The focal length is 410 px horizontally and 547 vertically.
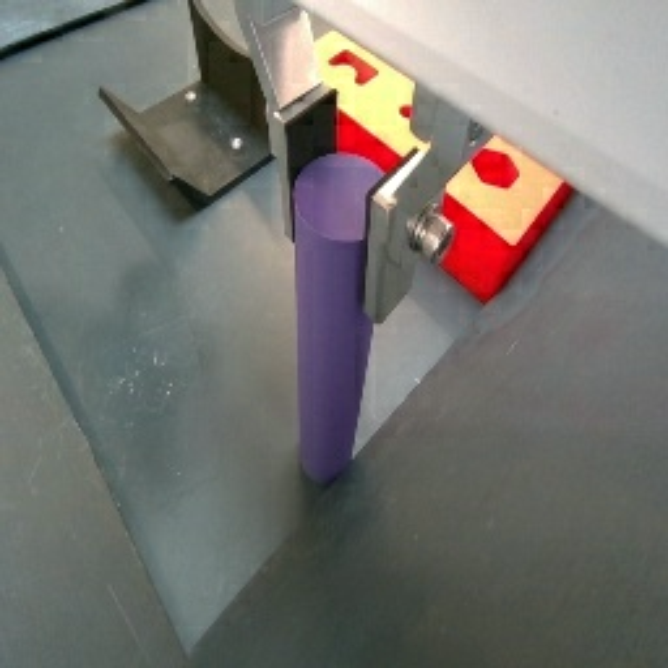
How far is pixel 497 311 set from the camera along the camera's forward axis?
276 mm

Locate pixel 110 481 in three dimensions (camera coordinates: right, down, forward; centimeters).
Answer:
(-12.8, 6.6, 23.9)

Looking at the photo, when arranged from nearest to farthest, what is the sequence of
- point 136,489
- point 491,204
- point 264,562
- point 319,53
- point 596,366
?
1. point 596,366
2. point 264,562
3. point 136,489
4. point 491,204
5. point 319,53

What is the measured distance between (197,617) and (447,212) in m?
0.249

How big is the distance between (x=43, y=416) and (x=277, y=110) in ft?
0.653

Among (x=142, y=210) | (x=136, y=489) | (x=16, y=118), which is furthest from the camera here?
(x=16, y=118)

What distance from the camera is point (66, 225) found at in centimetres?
32.9

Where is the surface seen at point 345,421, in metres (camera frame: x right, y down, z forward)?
(0.010, 0.033, 0.202)

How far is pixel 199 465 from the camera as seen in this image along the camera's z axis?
0.246 metres

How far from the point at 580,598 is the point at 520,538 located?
2.6 centimetres

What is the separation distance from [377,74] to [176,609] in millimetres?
337

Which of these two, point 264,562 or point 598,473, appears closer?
point 598,473

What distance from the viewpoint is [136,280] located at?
30.6 centimetres

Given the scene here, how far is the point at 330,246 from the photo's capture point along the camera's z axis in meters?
0.128

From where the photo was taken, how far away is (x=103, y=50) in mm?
447

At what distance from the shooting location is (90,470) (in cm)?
22.6

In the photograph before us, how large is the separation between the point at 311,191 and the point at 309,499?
0.151 meters

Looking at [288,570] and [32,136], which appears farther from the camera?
[32,136]

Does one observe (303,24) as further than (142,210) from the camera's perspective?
No

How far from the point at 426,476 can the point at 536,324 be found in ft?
0.337

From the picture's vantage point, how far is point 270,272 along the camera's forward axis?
313 millimetres

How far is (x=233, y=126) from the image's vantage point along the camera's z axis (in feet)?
1.252

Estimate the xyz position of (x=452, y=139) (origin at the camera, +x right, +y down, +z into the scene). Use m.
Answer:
(0.033, -0.038, 0.105)
